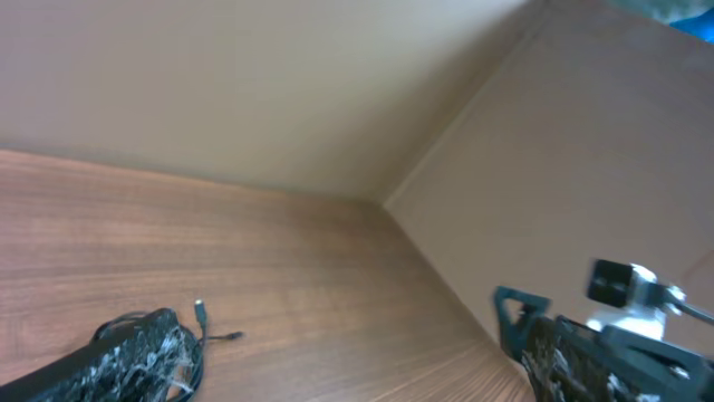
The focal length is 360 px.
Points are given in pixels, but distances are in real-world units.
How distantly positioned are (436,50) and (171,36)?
0.569 m

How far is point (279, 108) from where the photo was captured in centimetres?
72.4

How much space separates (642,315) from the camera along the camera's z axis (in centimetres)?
30.6

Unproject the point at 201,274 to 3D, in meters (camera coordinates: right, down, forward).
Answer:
(-0.239, 0.110, 0.551)

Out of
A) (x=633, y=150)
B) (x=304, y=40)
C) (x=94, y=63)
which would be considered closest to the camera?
(x=94, y=63)

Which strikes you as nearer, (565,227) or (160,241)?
(160,241)

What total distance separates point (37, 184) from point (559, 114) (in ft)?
3.515

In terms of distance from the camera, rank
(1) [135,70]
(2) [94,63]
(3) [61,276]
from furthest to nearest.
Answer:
(1) [135,70] → (2) [94,63] → (3) [61,276]

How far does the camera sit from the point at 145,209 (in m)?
0.582

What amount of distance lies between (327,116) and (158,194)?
0.376 metres

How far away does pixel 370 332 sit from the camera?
683 millimetres

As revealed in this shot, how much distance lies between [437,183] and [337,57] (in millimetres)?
550

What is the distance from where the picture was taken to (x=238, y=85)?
0.641 meters

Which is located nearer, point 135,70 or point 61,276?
point 61,276

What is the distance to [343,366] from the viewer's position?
0.577m

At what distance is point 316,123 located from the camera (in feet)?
2.642

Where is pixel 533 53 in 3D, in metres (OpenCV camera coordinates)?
(0.479, -0.406, 0.978)

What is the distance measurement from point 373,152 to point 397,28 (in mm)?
336

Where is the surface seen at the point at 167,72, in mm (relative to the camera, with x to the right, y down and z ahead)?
(-297, -203, 561)

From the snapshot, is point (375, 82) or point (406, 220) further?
point (406, 220)

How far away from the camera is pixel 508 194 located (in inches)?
38.72

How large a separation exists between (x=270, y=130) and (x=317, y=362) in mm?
457

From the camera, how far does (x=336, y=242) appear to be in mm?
854
